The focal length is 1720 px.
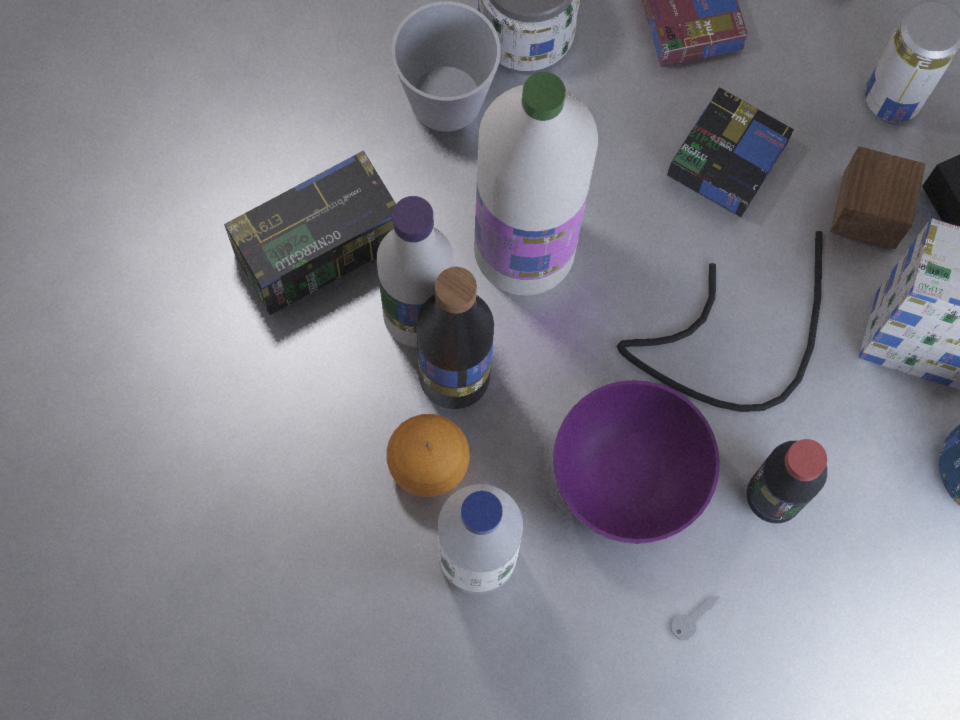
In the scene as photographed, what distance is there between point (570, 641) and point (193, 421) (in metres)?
0.362

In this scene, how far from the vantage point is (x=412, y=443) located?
137.4cm

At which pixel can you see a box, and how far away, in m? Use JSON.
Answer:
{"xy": [313, 232], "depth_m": 1.411}

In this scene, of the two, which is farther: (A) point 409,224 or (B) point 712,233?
(B) point 712,233

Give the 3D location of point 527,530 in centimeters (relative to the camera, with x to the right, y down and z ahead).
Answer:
(3.9, 14.1, 141.8)

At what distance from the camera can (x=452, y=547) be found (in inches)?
50.17

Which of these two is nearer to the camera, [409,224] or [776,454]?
[409,224]

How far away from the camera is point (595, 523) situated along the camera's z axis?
1393mm

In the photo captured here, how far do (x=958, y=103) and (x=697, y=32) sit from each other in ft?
0.798

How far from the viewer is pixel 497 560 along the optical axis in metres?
1.276

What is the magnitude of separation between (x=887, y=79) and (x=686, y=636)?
0.503 meters

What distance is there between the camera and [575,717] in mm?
1376

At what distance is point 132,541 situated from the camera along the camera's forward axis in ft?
4.624

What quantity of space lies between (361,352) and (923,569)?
0.500m

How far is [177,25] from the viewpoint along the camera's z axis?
1542 millimetres

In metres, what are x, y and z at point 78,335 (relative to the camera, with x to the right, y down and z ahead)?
(-0.340, -0.021, 1.458)

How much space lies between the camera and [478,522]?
1.232 metres

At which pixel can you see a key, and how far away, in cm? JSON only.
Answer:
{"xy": [691, 620], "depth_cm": 139.6}
